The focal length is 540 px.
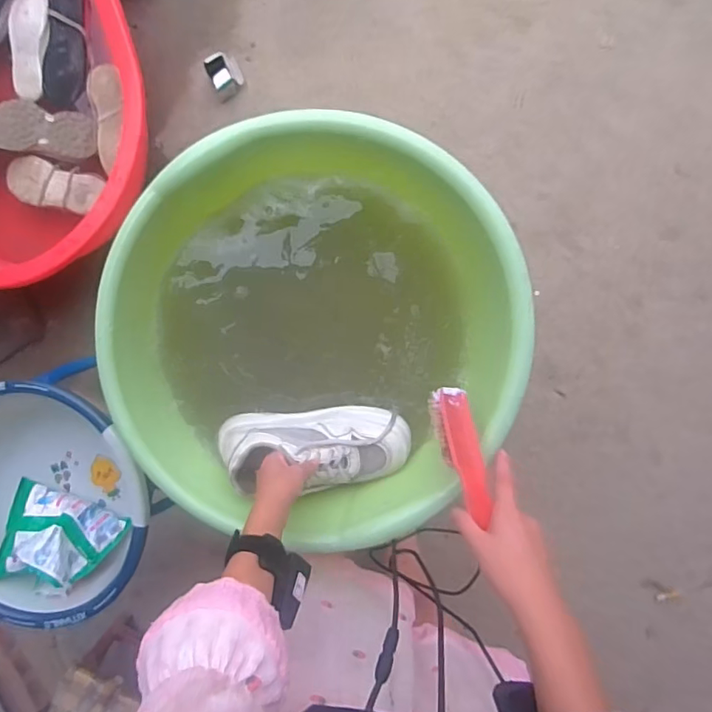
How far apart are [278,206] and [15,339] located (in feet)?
3.353

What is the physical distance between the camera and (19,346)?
1.303 metres

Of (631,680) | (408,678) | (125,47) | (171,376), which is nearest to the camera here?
(408,678)

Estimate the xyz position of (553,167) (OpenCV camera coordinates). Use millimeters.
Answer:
(399, -393, 1261)

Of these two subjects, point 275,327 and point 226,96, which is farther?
point 226,96

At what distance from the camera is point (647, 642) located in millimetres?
1323

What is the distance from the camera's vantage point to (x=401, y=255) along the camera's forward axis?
0.685 metres

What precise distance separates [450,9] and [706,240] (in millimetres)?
701

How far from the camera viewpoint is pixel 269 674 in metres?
0.364

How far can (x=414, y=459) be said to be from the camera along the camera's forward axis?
690mm

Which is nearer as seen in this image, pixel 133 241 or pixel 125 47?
pixel 133 241

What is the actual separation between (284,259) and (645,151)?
88.7 centimetres

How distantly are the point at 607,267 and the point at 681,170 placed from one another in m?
0.266

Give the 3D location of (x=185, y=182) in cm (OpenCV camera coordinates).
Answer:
(-20.0, -19.7, 60.4)

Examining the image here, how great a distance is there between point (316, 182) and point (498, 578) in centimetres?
47.9

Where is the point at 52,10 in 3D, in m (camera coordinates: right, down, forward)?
(-0.658, -0.739, 1.101)

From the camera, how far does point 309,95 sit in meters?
1.199

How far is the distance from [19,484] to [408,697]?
2.194ft

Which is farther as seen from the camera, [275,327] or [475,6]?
[475,6]

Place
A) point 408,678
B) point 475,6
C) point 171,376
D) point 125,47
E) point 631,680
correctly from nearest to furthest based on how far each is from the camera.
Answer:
1. point 408,678
2. point 171,376
3. point 125,47
4. point 475,6
5. point 631,680

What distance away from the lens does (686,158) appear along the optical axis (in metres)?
1.290

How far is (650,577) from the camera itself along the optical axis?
4.335ft

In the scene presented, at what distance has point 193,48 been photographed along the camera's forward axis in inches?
48.15
